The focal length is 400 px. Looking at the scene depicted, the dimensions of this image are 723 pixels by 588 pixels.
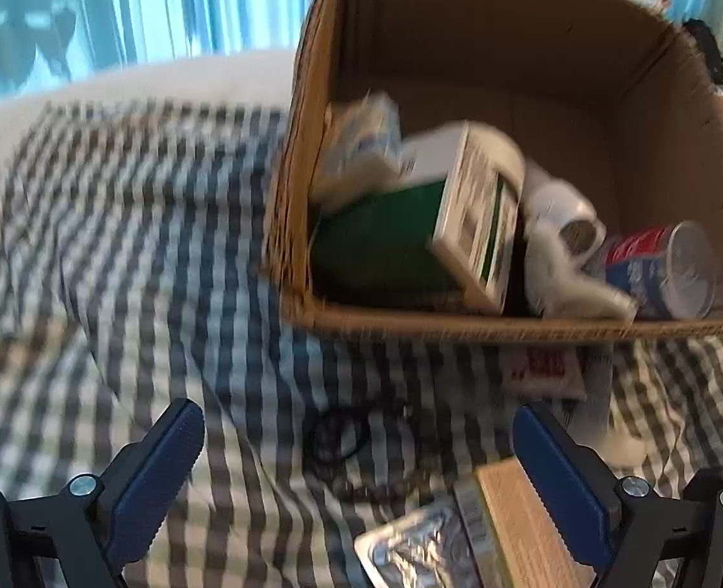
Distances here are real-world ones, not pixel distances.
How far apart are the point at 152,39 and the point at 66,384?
1835 mm

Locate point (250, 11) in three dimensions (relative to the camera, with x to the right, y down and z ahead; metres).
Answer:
(-0.586, -1.506, 1.645)

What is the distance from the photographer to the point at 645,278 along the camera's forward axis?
0.19m

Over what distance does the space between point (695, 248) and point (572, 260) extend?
9.4cm

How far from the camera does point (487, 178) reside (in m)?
0.20

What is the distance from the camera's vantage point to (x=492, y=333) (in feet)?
0.51

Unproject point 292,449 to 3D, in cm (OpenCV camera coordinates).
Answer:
(-3.9, 8.9, 21.1)

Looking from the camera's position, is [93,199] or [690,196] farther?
[93,199]

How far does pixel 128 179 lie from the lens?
0.28m

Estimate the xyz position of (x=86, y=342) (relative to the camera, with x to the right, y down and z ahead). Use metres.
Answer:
(-0.147, 0.026, 0.173)

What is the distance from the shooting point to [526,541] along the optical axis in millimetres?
155

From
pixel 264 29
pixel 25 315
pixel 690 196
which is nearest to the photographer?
pixel 25 315

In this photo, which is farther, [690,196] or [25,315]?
[690,196]

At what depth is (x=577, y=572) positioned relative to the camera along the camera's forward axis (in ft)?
0.46

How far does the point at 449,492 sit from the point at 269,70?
17.82 inches

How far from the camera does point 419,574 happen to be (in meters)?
0.16

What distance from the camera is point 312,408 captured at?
230mm

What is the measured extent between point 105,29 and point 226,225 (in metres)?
1.26

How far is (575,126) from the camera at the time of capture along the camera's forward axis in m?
0.31

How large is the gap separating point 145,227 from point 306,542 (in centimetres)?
23.8

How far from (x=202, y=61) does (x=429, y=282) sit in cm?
45.2

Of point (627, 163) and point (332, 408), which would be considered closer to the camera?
point (332, 408)

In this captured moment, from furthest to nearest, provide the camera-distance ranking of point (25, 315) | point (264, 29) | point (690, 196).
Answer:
point (264, 29)
point (690, 196)
point (25, 315)
